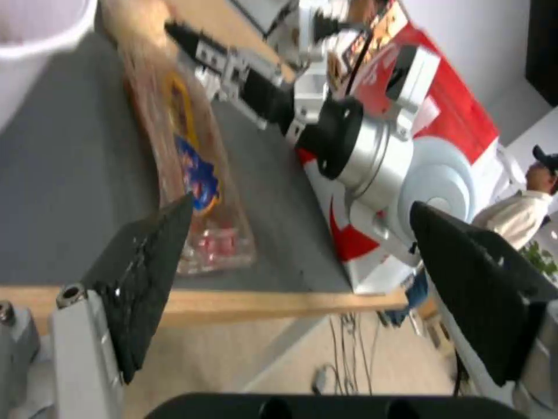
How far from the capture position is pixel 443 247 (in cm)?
10.2

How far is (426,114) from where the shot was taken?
0.38 metres

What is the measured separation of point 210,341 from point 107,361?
117.5 centimetres

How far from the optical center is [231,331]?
125.4cm

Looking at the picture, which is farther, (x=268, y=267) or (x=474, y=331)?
(x=268, y=267)

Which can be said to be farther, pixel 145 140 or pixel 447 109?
pixel 447 109

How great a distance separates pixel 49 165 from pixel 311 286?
305mm

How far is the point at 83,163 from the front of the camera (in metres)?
0.23

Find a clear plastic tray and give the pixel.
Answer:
(198, 192)

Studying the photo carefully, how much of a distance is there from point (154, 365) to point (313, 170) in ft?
2.55

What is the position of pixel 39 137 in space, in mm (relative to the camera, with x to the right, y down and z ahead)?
(-188, -42, 216)

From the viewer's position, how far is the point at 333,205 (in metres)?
0.51

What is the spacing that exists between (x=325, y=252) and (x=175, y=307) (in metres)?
0.29

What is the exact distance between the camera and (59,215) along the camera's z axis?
20.2 cm

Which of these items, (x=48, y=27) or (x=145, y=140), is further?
(x=145, y=140)

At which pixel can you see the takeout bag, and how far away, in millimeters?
(447, 105), 378 millimeters

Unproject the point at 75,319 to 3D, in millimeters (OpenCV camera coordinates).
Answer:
(-50, 20, 67)

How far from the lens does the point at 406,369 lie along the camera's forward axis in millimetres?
2454

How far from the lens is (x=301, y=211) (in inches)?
18.98
